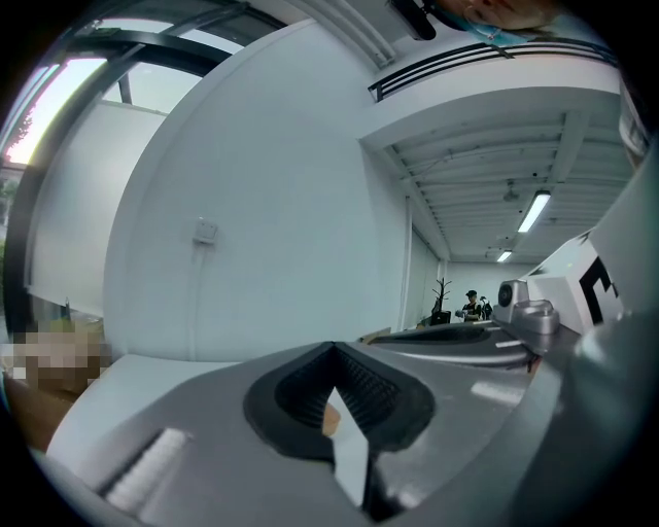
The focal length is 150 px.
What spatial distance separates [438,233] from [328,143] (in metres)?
2.940

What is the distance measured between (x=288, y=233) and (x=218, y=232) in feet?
1.046

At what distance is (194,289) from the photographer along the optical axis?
466 mm

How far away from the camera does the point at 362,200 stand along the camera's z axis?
45.54 inches

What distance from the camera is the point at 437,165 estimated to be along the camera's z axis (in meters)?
1.410

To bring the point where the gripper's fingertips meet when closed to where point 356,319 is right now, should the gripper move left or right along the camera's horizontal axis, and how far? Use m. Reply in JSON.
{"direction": "right", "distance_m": 0.182}

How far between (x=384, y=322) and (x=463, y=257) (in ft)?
14.560

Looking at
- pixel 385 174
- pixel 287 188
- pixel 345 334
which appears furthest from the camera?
pixel 385 174

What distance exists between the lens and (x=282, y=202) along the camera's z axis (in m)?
0.708

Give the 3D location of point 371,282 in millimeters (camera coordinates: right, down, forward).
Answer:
(327, 132, 1250)

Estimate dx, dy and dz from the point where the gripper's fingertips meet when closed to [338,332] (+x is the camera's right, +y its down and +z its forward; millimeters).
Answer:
(37, 394, 881)

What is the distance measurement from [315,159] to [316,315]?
0.938m

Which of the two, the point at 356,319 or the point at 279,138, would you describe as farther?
the point at 356,319

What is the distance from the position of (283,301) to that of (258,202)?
1.568ft

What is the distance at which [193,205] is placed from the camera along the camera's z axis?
1.467ft

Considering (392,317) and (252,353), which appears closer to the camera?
(252,353)

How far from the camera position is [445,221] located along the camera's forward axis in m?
2.571

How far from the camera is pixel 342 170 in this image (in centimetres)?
99.1

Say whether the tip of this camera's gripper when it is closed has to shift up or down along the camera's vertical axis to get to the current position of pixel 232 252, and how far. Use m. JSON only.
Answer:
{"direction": "up", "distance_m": 0.110}

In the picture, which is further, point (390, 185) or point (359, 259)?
point (390, 185)

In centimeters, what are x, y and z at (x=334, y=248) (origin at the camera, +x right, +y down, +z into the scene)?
(1.6, -11.1, 95.0)

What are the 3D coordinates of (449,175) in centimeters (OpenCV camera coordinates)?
(146.8, -113.9, 149.0)

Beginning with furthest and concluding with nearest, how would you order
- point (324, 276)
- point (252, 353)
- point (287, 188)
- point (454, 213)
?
point (454, 213) > point (324, 276) > point (287, 188) > point (252, 353)

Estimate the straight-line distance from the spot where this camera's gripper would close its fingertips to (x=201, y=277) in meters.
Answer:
0.629

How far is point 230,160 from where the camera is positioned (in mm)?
518

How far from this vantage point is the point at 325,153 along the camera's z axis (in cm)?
88.1

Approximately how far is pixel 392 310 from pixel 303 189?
1.442 m
